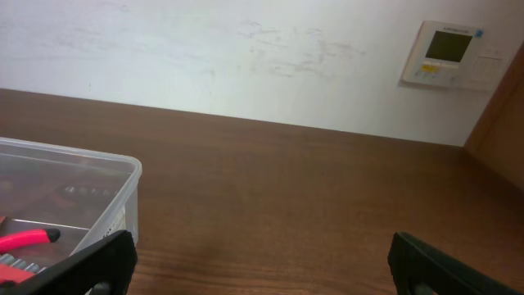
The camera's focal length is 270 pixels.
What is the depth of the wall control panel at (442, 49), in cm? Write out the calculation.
Real size: about 12.6 cm
Edge pixels: (437, 86), (447, 24)
Apparent size = sqrt((447 - 437)^2 + (86 - 24)^2) = 63 px
Depth = focal length * real size / apparent size = 270 * 12.6 / 63 = 54.0 cm
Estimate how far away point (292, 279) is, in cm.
28.0
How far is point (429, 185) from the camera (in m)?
0.486
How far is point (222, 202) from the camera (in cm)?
36.7
